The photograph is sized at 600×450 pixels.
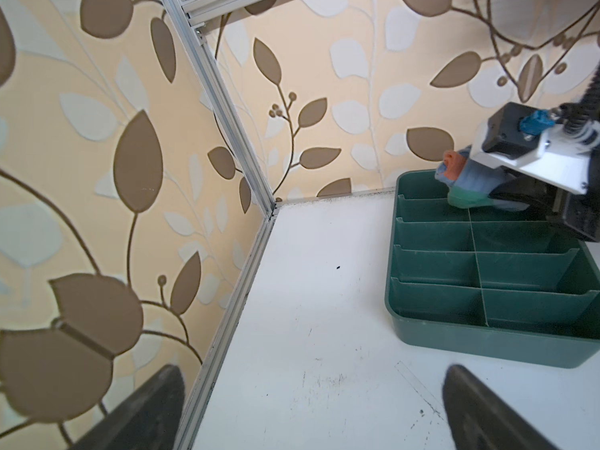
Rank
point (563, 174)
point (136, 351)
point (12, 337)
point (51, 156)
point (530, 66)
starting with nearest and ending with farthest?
1. point (563, 174)
2. point (12, 337)
3. point (51, 156)
4. point (136, 351)
5. point (530, 66)

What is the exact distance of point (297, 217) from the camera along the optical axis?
67.3cm

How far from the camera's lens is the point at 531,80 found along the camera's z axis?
46.5 cm

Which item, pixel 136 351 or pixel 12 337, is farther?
pixel 136 351

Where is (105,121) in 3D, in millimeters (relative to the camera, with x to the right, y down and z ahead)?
(-266, -133, 384)

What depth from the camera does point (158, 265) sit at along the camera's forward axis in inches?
17.37

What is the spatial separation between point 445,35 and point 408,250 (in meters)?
0.358

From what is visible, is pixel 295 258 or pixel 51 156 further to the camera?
pixel 295 258

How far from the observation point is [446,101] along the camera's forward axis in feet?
1.695

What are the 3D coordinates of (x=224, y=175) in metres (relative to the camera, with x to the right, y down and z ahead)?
(-0.171, -0.105, 0.624)

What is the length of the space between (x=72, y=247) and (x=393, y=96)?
22.42 inches

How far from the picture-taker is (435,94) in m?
0.515

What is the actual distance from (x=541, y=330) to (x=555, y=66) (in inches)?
16.69

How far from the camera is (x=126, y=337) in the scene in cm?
38.4

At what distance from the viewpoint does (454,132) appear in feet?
1.806

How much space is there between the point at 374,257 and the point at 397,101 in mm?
301

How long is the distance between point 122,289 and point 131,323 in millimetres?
48

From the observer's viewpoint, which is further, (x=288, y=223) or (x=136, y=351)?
(x=288, y=223)

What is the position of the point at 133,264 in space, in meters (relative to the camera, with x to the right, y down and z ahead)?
(-0.242, 0.054, 0.402)

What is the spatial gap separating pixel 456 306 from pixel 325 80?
45.4cm

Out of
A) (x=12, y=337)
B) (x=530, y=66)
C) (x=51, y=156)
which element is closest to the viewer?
(x=12, y=337)

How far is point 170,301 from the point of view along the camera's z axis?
1.502ft

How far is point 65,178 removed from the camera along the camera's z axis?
333 millimetres
